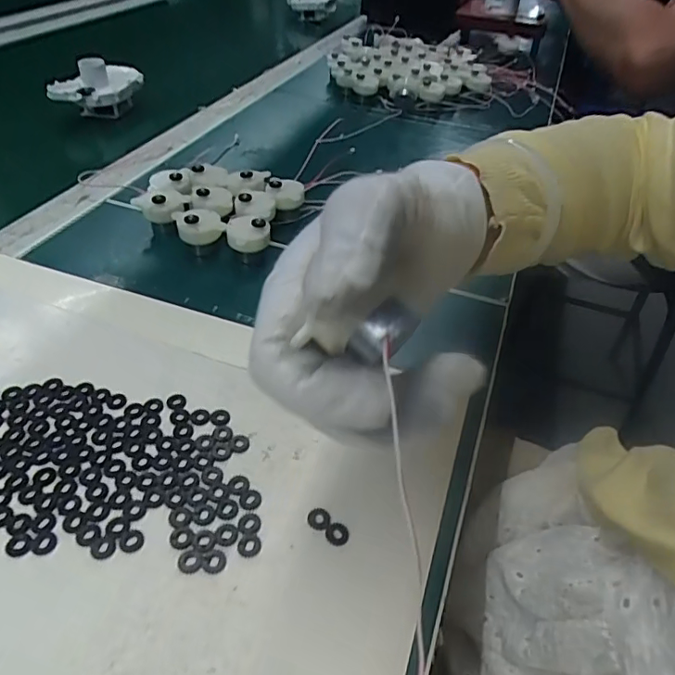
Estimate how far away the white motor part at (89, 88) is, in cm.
57.4
